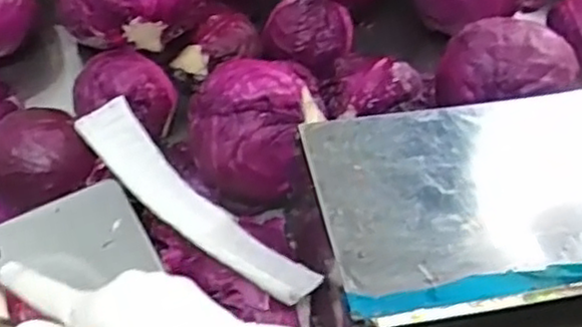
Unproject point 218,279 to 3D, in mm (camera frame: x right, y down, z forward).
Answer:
(-60, 95, 577)

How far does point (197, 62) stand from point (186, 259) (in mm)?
217

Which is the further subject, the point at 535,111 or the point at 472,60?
the point at 535,111

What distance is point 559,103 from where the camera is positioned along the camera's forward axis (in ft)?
2.576

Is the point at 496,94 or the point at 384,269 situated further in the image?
the point at 496,94

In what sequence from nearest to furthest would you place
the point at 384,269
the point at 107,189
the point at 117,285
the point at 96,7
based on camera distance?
the point at 117,285
the point at 384,269
the point at 107,189
the point at 96,7

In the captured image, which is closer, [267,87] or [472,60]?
[267,87]

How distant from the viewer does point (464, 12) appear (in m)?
0.790

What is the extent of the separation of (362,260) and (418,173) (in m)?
0.096

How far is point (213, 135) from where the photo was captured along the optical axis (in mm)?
632

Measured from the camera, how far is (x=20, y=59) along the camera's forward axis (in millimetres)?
834

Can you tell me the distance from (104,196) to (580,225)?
0.378 m

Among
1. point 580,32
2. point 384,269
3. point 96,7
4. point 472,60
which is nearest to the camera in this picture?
point 384,269

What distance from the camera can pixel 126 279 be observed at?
379 millimetres

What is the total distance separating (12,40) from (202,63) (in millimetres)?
229

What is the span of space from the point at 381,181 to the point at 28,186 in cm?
31.8

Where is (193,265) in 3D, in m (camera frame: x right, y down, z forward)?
(-0.085, 0.088, 0.604)

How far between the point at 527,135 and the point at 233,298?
0.420 m

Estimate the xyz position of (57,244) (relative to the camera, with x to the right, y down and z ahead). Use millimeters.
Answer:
(-187, 64, 551)

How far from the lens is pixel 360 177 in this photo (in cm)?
54.8

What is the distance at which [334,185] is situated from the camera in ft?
1.768

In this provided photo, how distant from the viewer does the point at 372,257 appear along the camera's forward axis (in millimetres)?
507

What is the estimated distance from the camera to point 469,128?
590mm
